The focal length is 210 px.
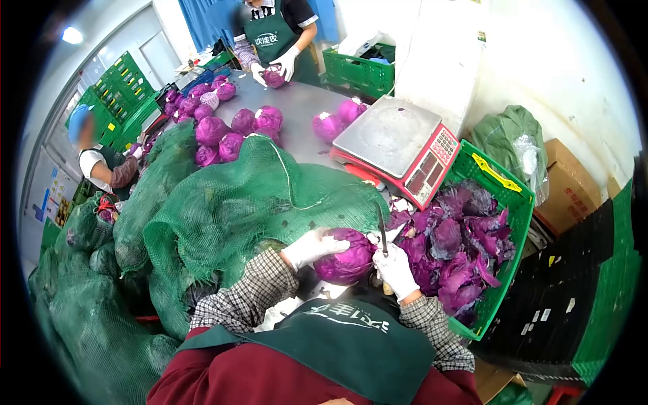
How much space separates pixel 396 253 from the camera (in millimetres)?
384

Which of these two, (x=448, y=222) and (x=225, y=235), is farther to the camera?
(x=448, y=222)

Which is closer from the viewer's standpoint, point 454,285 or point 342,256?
point 342,256

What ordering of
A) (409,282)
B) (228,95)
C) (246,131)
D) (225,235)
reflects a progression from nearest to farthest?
(409,282) < (225,235) < (246,131) < (228,95)

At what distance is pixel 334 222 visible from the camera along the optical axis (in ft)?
1.853

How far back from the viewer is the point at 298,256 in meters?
0.370

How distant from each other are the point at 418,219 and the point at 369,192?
16.7 centimetres

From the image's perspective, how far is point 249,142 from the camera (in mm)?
465

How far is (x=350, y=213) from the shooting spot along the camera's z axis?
563mm

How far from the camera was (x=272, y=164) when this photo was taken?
50.1 cm

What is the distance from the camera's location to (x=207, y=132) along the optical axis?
619 mm

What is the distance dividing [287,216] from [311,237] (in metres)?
0.191

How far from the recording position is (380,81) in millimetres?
1156

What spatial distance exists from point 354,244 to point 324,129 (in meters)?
0.401

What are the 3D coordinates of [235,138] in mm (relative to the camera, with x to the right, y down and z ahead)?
(-361, -248, 691)

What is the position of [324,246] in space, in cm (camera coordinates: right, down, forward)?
(-1.3, 8.1, 38.7)

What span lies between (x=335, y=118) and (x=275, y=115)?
24.1cm

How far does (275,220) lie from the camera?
1.929ft

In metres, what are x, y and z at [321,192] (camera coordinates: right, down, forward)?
(-0.027, -0.032, 0.549)

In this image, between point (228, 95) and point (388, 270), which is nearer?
point (388, 270)

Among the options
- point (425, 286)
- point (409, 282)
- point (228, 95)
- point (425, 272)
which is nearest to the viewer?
point (409, 282)

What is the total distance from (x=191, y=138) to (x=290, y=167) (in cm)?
62.4

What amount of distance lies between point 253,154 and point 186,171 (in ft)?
1.032
